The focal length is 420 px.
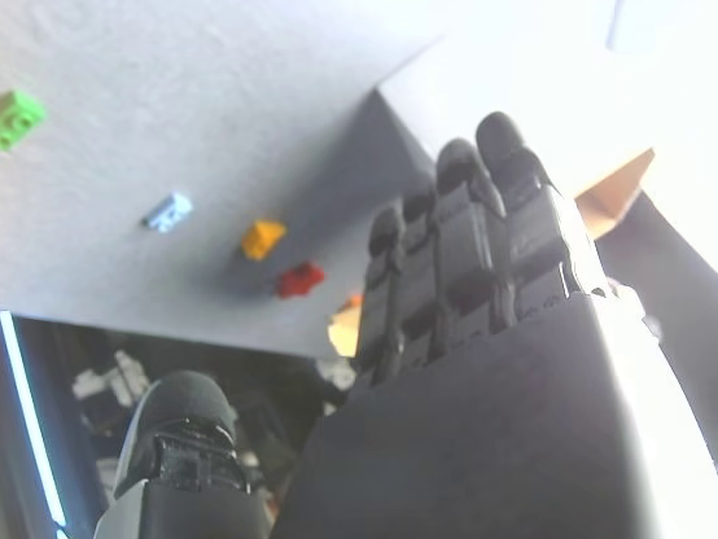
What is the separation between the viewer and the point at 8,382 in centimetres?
56.5

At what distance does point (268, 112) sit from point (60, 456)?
52.7 cm

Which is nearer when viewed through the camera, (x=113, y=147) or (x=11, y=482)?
(x=113, y=147)

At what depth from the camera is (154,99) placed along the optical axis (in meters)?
0.28

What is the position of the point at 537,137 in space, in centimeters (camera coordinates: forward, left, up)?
(29.0, -12.3, 9.1)

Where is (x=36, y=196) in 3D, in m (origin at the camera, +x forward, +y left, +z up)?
(0.297, 0.209, 0.047)

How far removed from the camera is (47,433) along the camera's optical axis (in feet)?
1.85

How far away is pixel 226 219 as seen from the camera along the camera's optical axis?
1.319ft

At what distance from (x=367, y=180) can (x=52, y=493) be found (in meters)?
0.52

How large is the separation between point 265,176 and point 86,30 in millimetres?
165

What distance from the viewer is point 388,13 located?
305 mm

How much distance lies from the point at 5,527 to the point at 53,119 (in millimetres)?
456

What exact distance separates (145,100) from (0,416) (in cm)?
48.2

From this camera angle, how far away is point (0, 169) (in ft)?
0.89

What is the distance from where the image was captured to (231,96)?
30.2 centimetres

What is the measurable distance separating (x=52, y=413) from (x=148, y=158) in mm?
466

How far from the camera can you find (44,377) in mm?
613

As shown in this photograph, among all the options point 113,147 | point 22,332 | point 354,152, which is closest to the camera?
point 113,147

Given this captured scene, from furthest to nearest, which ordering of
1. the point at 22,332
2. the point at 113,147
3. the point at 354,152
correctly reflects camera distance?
the point at 22,332, the point at 354,152, the point at 113,147

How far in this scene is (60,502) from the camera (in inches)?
20.45

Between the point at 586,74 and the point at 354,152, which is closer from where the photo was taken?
the point at 586,74

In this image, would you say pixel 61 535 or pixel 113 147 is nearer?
pixel 113 147

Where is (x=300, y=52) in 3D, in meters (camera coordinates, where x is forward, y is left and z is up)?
(0.299, 0.039, 0.146)
